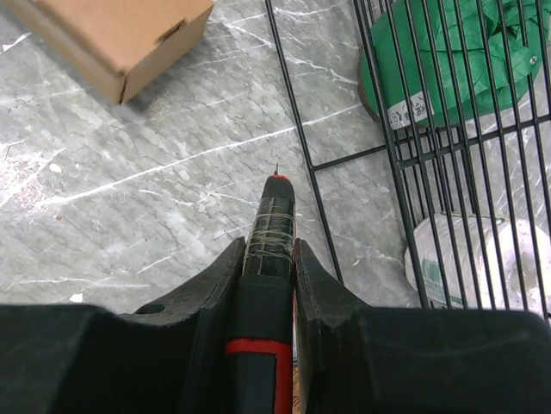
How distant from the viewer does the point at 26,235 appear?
0.858 feet

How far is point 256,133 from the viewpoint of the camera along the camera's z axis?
0.316 metres

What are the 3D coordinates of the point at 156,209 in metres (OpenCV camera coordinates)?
(-0.109, 0.004, 0.292)

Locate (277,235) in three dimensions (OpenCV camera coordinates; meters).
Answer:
(-0.002, 0.012, 0.132)

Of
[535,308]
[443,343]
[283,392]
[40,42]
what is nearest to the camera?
[443,343]

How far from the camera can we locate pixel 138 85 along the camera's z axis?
0.801 ft

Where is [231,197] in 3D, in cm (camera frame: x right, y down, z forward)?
(-4.7, -0.7, 31.3)

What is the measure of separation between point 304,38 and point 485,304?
11.46 inches

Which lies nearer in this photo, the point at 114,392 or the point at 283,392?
the point at 114,392

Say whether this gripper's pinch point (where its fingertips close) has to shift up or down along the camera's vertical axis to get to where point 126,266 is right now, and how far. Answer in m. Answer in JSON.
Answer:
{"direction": "down", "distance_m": 0.034}

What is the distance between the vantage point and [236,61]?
305mm

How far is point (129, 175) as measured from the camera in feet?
0.927

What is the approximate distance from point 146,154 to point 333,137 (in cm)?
17.8

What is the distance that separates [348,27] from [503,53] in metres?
0.155

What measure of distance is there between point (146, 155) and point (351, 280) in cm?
23.9

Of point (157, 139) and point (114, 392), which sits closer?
point (114, 392)

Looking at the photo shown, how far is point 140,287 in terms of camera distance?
0.292 m

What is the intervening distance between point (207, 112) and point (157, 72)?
57 millimetres

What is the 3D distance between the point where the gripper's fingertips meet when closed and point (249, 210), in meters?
0.173

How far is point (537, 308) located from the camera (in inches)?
11.39

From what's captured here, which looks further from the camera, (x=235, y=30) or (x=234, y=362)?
(x=235, y=30)

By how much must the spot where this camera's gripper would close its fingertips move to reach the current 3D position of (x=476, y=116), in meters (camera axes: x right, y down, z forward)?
(0.134, -0.077, 0.072)

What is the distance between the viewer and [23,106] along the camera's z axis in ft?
0.835

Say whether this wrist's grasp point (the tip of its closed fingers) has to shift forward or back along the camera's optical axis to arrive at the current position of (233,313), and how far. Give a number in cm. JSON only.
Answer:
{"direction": "back", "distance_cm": 4.8}

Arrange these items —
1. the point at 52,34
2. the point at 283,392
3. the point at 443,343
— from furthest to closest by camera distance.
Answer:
the point at 52,34
the point at 283,392
the point at 443,343

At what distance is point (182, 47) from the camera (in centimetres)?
26.0

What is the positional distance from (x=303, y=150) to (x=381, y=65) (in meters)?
0.103
